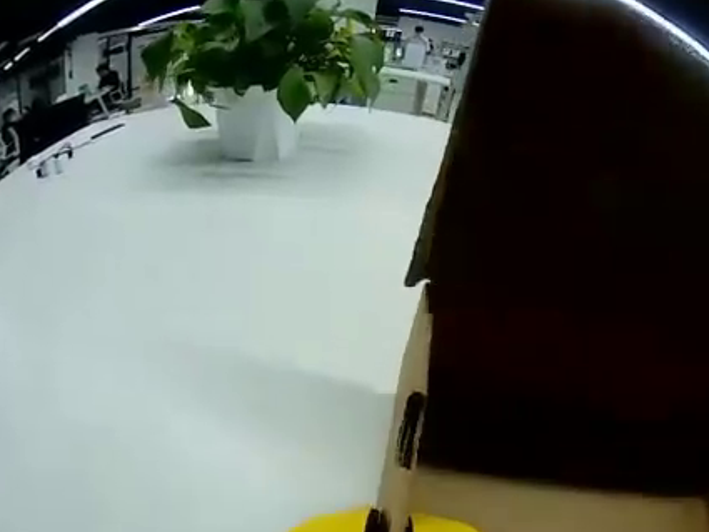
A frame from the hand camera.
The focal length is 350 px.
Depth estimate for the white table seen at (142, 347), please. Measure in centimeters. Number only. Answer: 22.4
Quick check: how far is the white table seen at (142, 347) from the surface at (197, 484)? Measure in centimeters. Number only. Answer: 11.8
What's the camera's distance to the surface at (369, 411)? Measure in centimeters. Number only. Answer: 19.9
